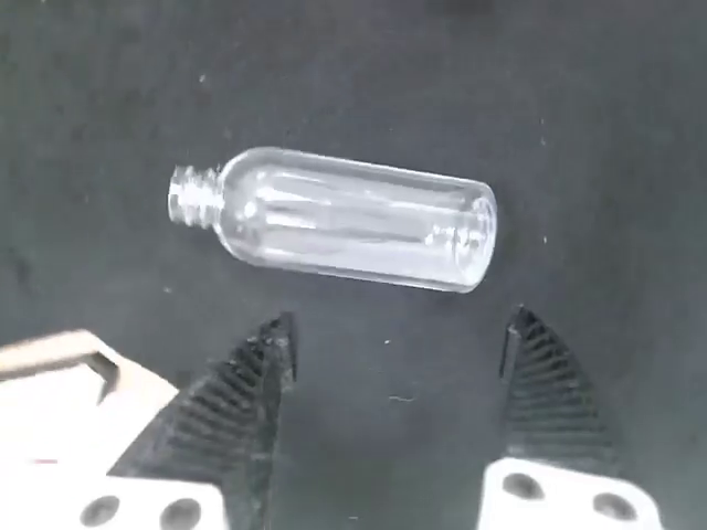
Q: Straight-line distance, pixel (471, 114) to pixel (30, 225)? Measure in millimeters. Leave out the unit.
A: 169
Q: What's the as-the-crow-flies distance from pixel (234, 89) to pixel (227, 342)? Measure in millimeters. Leave out the unit.
A: 100
Q: How far does the camera sit from pixel (76, 84)? Measure in millimeters. Leave out the unit.
A: 173
